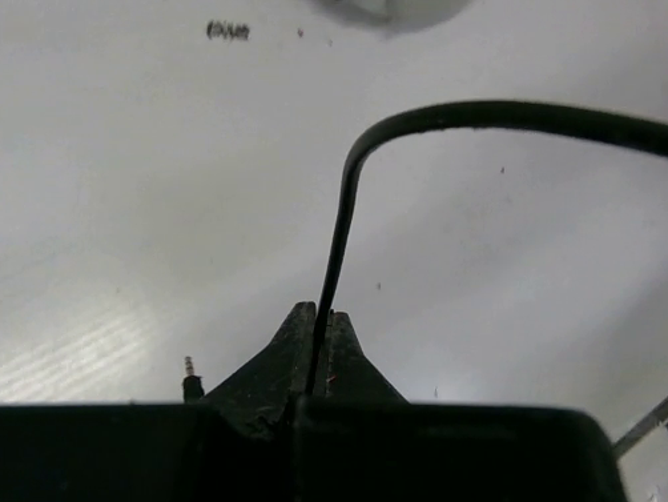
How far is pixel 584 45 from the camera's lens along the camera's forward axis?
0.435m

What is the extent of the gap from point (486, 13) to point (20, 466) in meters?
0.450

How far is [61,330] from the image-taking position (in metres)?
0.288

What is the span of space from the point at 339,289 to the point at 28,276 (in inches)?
7.05

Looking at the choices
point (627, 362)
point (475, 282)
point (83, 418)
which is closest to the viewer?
point (83, 418)

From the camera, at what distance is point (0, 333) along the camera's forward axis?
0.279 meters

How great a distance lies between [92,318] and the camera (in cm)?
29.3

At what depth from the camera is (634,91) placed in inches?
17.45

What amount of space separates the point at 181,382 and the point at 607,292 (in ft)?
1.047

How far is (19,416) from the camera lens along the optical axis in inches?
1.32

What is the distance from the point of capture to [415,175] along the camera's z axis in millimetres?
368

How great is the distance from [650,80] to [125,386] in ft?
1.575

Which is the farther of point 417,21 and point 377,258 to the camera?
point 417,21

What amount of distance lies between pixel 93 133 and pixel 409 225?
0.206 meters

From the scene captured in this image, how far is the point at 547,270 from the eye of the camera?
0.387 meters

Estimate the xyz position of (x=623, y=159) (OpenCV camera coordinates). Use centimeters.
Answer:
(24.0, -7.6, 42.6)

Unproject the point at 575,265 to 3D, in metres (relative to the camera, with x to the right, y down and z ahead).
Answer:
(0.185, 0.011, 0.395)

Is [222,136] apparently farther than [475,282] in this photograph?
No

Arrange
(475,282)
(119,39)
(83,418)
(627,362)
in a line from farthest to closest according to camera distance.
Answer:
(627,362)
(475,282)
(119,39)
(83,418)

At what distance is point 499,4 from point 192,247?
1.010ft

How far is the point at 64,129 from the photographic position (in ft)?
1.003

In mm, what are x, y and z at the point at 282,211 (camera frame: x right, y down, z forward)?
(-33, -25, 336)

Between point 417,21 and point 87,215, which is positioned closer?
point 87,215
